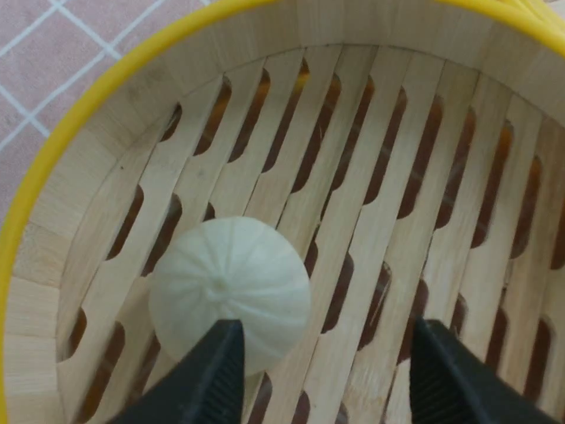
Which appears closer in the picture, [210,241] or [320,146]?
[210,241]

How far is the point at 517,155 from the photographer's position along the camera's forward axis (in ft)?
0.638

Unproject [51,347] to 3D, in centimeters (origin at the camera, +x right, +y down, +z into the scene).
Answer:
(-7.7, 4.5, 18.2)

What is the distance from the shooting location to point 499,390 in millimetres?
85

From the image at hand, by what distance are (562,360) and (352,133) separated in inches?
4.29

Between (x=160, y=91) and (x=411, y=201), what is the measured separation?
0.100 m

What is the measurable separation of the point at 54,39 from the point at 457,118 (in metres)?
0.191

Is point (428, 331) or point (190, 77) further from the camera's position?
point (190, 77)

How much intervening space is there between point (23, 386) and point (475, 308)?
14.8cm

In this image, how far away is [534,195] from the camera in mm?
193

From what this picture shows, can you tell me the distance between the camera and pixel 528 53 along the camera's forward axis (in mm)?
179

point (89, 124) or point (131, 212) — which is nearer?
point (89, 124)

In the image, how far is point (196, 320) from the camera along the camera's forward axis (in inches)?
6.09

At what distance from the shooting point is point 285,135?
20.9cm

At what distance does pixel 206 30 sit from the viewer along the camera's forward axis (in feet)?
0.622

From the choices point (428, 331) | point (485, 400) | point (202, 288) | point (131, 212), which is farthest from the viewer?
point (131, 212)

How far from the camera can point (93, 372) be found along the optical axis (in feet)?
0.607

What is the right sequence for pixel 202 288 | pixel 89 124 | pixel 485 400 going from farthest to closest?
pixel 89 124
pixel 202 288
pixel 485 400

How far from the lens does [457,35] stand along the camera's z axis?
18.8 centimetres

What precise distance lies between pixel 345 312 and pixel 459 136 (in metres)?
0.079

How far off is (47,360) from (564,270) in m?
0.178

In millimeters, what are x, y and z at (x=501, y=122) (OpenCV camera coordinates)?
(82, -34, 198)

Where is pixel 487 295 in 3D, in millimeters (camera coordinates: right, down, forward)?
(71, 29, 182)
